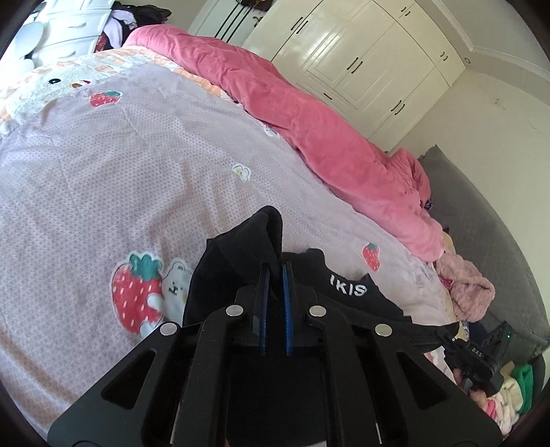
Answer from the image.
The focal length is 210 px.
[request] The surface at x=324, y=80 — depth?
A) 205.2 centimeters
B) 336.2 centimeters
[reply] A
[request] Of the surface at x=192, y=172 and the surface at x=226, y=335, which has the smaller depth?
A) the surface at x=192, y=172
B) the surface at x=226, y=335
[reply] B
[request] From the camera, how far is the surface at x=241, y=215?
A) 55.5 centimeters
B) 26.3 centimeters
[reply] B
[request] Along the viewing direction, how far away is the surface at x=112, y=155?
A) 80.1 centimeters
B) 38.2 centimeters
C) 18.2 centimeters
[reply] C
[request] Next, the distance between the surface at x=324, y=80 and the surface at x=112, y=155.
A) 528.1 centimeters
B) 254.5 centimeters
[reply] B
[request] For this image, determine the depth of the surface at x=346, y=256.
A) 17.3 centimeters
B) 8.4 centimeters
C) 35.6 centimeters
[reply] C
